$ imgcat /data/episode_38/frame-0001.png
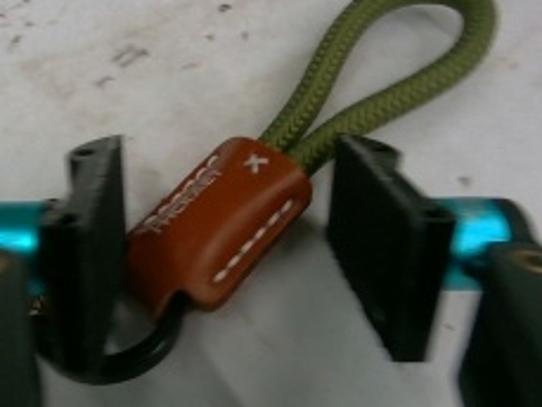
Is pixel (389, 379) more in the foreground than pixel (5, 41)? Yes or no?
Yes
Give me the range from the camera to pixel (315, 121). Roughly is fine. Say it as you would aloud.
One hundred twenty-three millimetres
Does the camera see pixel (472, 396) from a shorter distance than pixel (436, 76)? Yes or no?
Yes
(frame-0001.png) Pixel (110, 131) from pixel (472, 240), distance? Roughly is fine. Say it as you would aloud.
Seventy-nine millimetres
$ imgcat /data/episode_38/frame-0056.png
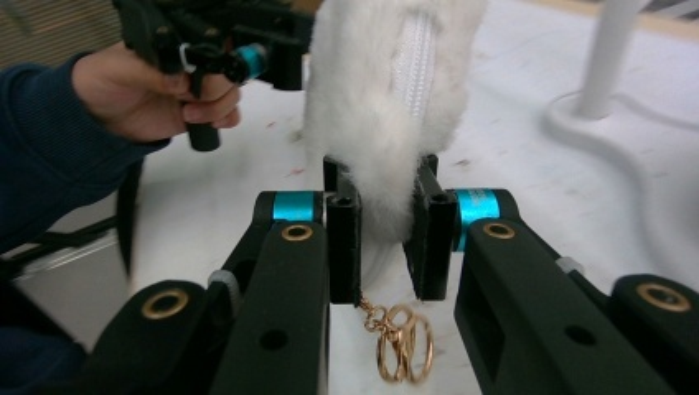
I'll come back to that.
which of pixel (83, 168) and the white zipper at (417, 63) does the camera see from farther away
Pixel (83, 168)
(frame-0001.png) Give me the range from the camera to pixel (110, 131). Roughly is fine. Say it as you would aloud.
One hundred sixteen millimetres
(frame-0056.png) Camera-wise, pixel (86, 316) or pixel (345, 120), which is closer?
Pixel (345, 120)
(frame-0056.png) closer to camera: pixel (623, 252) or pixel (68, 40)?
Pixel (623, 252)
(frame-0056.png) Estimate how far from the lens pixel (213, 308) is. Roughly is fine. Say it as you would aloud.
Sixty-one millimetres
